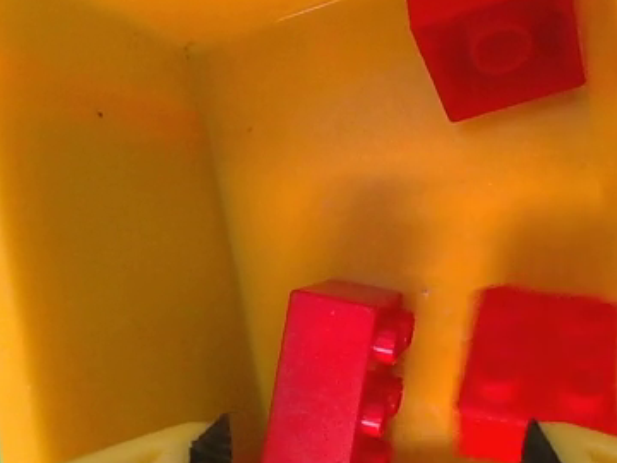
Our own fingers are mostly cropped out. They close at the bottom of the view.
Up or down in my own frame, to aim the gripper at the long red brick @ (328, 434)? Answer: down
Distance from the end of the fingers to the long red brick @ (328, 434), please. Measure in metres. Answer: 0.051
